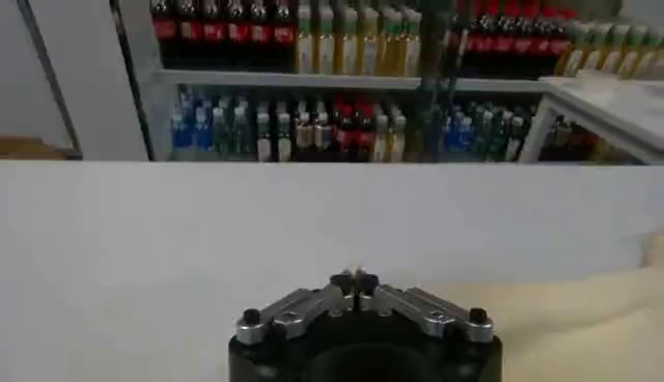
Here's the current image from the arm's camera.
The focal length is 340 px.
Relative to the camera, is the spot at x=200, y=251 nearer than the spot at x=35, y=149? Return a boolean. true
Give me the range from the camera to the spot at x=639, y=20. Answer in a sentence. The photo places the spot at x=639, y=20 at a depth of 4.9 ft.
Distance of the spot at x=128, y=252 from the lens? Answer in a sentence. The photo places the spot at x=128, y=252 at a depth of 1.1 ft.
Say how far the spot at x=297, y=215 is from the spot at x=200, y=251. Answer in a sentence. The spot at x=297, y=215 and the spot at x=200, y=251 are 0.4 ft apart.
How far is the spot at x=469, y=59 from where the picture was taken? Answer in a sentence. From the viewpoint of this photo, the spot at x=469, y=59 is 4.0 ft away.
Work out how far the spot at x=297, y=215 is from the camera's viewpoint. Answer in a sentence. The spot at x=297, y=215 appears at a camera distance of 1.3 ft.
